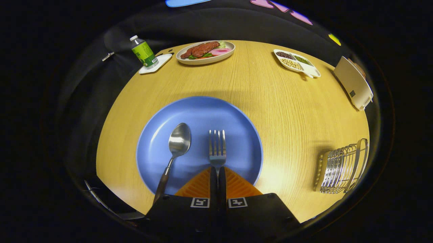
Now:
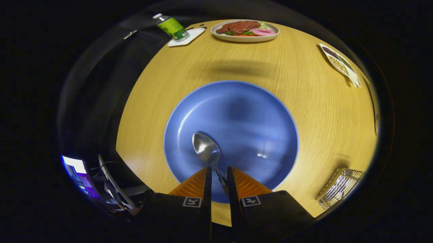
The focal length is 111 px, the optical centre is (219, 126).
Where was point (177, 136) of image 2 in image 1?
[148, 154]
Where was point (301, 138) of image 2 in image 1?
[263, 138]
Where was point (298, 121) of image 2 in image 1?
[258, 123]
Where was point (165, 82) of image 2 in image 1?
[136, 108]
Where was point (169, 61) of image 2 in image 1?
[139, 88]
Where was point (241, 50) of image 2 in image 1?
[199, 72]
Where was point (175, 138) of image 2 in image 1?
[147, 156]
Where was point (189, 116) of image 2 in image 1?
[157, 134]
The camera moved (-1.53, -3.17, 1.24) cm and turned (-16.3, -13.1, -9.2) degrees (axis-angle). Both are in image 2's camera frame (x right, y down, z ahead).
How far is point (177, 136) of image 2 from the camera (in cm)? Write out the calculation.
Same point in image 1: (148, 154)
Lens distortion: too large to triangulate
Estimated depth ≈ 18.7 cm
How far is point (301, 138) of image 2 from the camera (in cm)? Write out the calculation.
Same point in image 1: (263, 138)
Lens distortion: too large to triangulate
Estimated depth ≈ 13.9 cm
